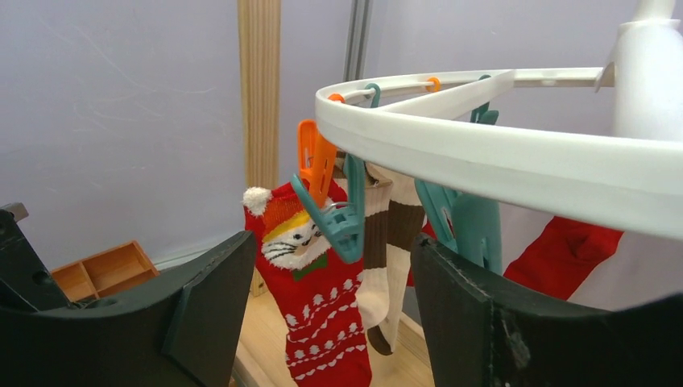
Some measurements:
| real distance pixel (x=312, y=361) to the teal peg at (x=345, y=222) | 17.5 cm |
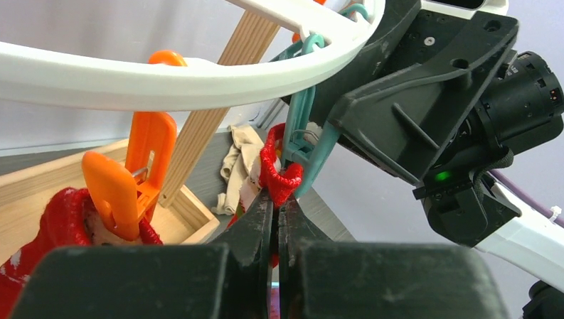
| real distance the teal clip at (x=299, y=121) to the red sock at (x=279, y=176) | 2.9 cm |
